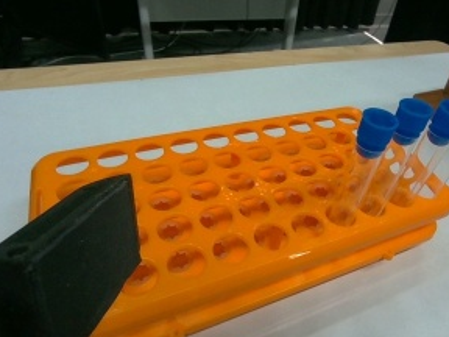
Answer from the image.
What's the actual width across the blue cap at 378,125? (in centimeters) About 1.4 cm, judging by the image.
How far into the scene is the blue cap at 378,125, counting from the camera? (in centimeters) The blue cap at 378,125 sits about 15.5 cm away.
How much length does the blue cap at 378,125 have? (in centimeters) Looks like 2.2 cm.
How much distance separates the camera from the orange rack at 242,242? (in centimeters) Maybe 17.5 cm.
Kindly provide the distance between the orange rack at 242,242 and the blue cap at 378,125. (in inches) My estimate is 3.5 in.
